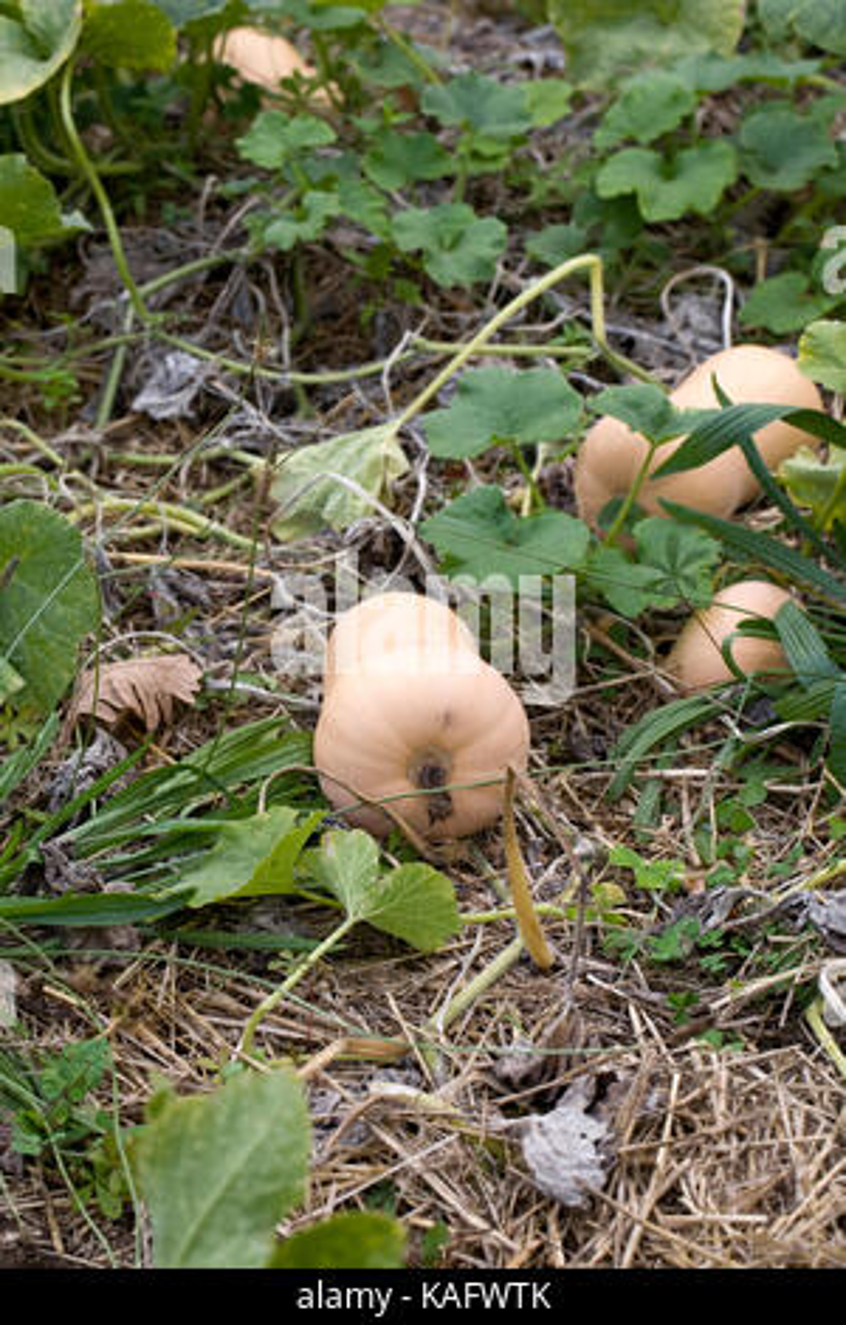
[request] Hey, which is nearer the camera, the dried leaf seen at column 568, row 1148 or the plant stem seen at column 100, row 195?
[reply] dried leaf
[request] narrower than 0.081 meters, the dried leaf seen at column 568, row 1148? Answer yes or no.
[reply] Yes
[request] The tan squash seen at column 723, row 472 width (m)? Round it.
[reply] 0.1
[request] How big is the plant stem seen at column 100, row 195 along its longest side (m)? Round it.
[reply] 0.2
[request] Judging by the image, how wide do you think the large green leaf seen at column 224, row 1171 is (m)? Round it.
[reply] 0.1
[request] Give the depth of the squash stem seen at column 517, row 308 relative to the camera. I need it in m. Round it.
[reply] 1.8
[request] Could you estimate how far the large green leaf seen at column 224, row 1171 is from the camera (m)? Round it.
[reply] 1.2
